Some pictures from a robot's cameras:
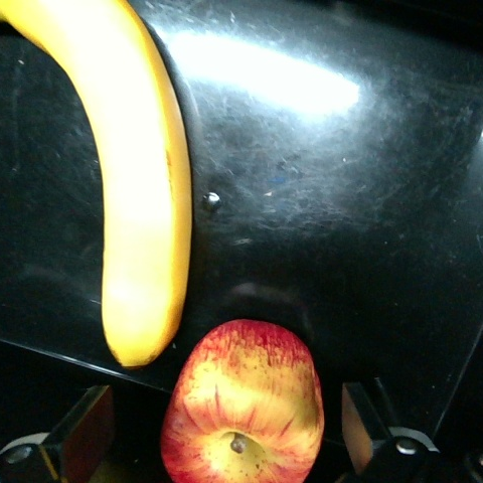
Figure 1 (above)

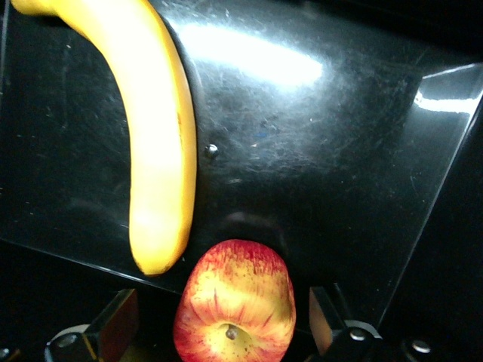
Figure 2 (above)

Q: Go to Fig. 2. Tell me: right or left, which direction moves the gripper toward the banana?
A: left
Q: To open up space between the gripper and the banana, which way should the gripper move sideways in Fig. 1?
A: right
